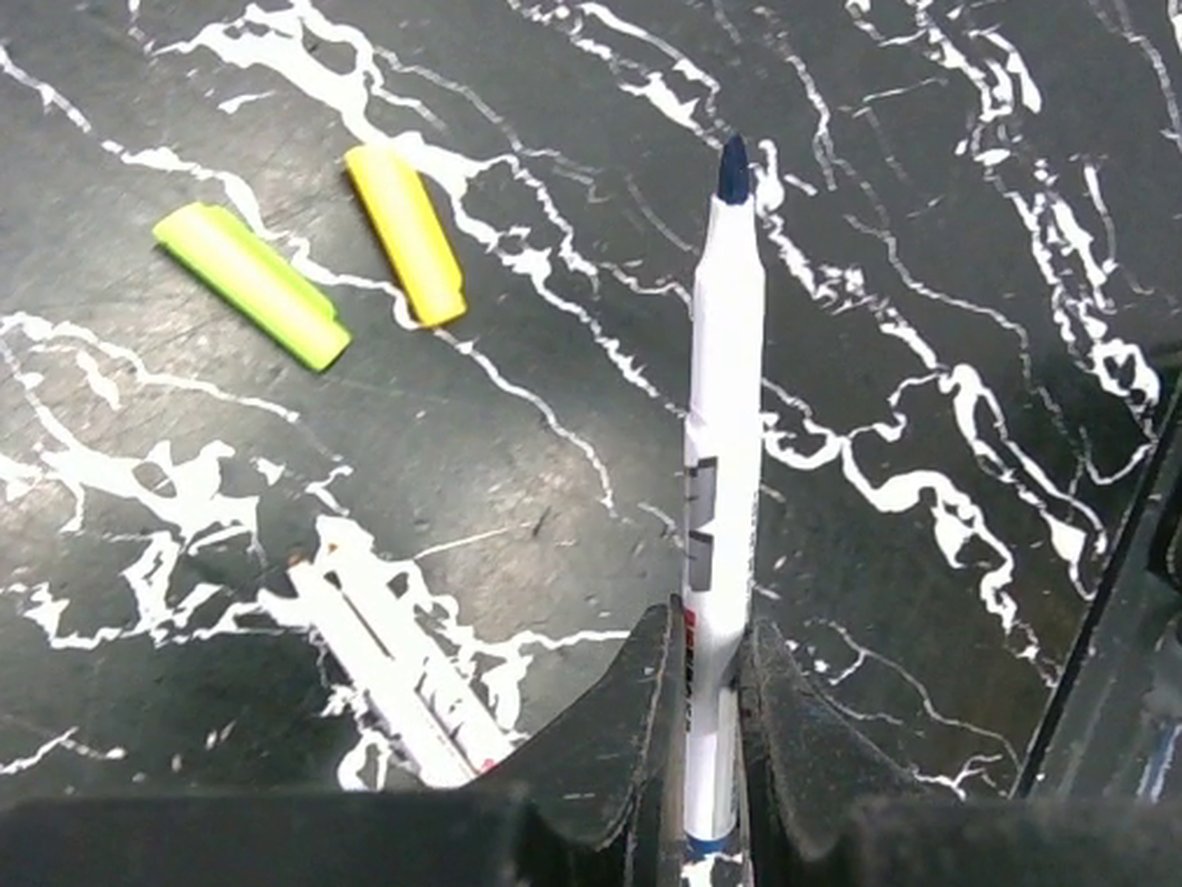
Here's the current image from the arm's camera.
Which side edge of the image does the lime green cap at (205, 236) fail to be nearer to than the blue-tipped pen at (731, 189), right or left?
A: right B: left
A
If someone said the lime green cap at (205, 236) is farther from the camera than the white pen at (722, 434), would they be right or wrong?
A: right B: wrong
A
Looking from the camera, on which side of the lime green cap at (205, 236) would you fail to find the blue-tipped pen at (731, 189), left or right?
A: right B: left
B
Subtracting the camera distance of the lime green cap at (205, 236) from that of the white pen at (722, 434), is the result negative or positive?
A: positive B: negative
B
